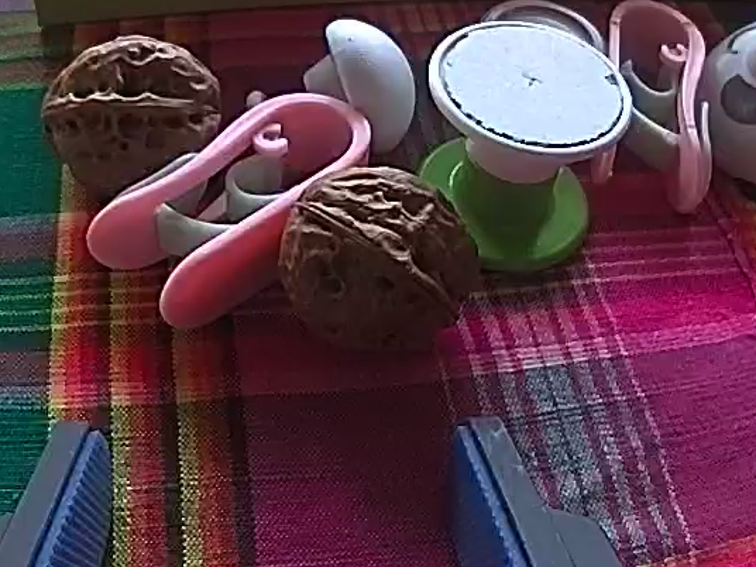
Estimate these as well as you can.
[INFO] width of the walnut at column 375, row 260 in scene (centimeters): 2.9
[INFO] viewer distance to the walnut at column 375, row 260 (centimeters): 12.3
